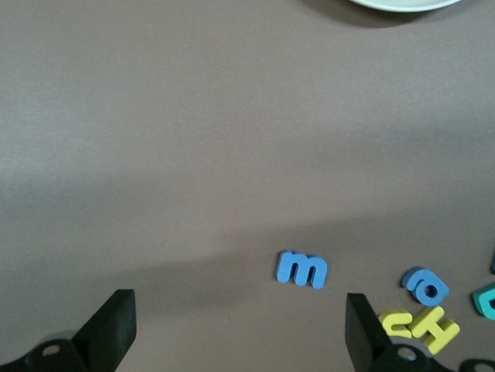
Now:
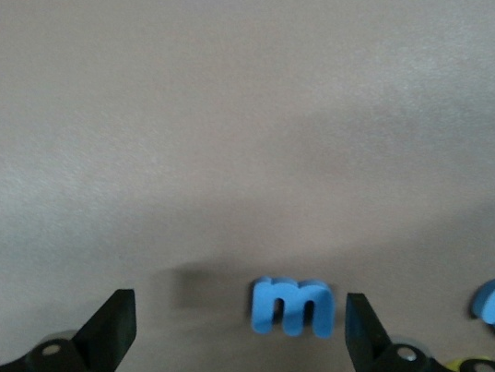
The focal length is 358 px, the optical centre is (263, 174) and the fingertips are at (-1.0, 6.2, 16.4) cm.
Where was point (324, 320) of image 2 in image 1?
[319, 278]
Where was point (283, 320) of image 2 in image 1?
[296, 276]
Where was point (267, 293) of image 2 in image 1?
[289, 259]
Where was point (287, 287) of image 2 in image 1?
[301, 257]
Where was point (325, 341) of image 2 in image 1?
[317, 291]
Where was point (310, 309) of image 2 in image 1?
[312, 271]
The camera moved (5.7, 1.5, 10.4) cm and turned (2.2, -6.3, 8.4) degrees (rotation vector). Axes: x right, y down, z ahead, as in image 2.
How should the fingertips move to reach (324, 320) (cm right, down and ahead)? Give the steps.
Same point in image 1: (319, 278)
Lens distortion: small
Without the rotation = (319, 278) rotated by (-2.2, 6.3, -8.4) degrees = (377, 283)
Disparity in x = 377 − 324 = 53 px
Pixels from centre = 377 − 263 = 114 px
Depth = (focal length × move right − pixels from centre × move ahead) ÷ disparity = (358 × 5.7 − 114 × 10.4) ÷ 53 = (2040.6 − 1185.6) ÷ 53 = 855 ÷ 53 = 16.1 cm
Right of the camera = (x − centre x) × depth ÷ focal length = (324 − 263) × 16.1 ÷ 358 = 2.7 cm
Down from the camera = (y − centre y) × depth ÷ focal length = (320 − 174) × 16.1 ÷ 358 = 6.6 cm
Offset = (right, down, depth) − fingertips = (2.7, 6.6, 16.1) − (-1.0, 6.2, 16.4) = (3.7, 0.4, -0.3) cm
Would closing now pinch that exact spot? maybe
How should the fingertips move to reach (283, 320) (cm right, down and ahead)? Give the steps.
Same point in image 1: (296, 276)
Lens distortion: small
Without the rotation = (296, 276) rotated by (-2.2, 6.3, -8.4) degrees = (353, 284)
Disparity in x = 353 − 283 = 70 px
Pixels from centre = 353 − 263 = 90 px
Depth = (focal length × move right − pixels from centre × move ahead) ÷ disparity = (358 × 5.7 − 90 × 10.4) ÷ 70 = (2040.6 − 936) ÷ 70 = 1104.6 ÷ 70 = 15.8 cm
Right of the camera = (x − centre x) × depth ÷ focal length = (283 − 263) × 15.8 ÷ 358 = 0.9 cm
Down from the camera = (y − centre y) × depth ÷ focal length = (320 − 174) × 15.8 ÷ 358 = 6.4 cm
Offset = (right, down, depth) − fingertips = (0.9, 6.4, 15.8) − (-1.0, 6.2, 16.4) = (1.9, 0.2, -0.6) cm
Would closing now pinch that exact spot? yes
